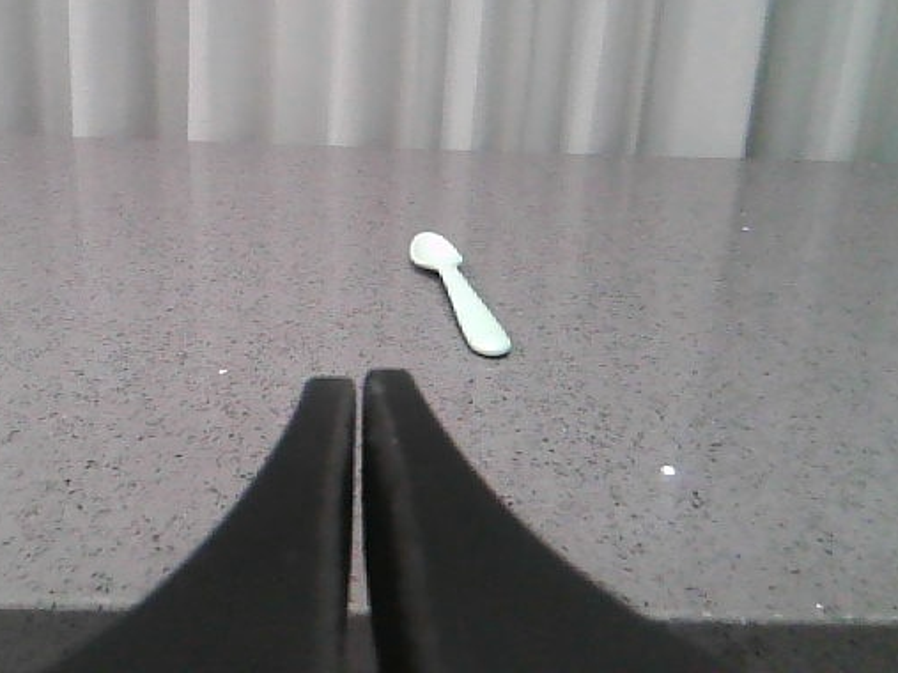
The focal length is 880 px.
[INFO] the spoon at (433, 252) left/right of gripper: Right
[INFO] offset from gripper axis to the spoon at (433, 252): 0.06 m right, then 0.16 m down
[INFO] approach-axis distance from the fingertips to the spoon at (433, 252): 0.42 m
